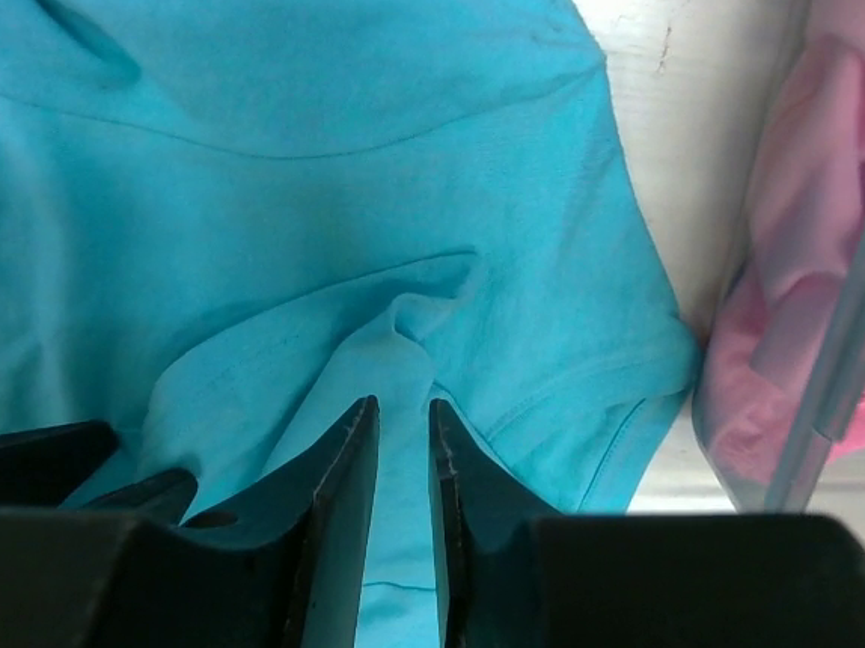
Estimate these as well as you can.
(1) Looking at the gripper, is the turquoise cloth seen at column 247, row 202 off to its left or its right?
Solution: left
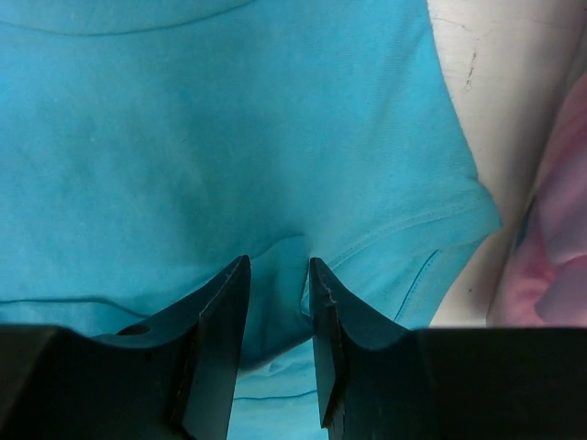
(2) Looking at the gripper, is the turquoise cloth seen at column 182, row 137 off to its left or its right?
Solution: left
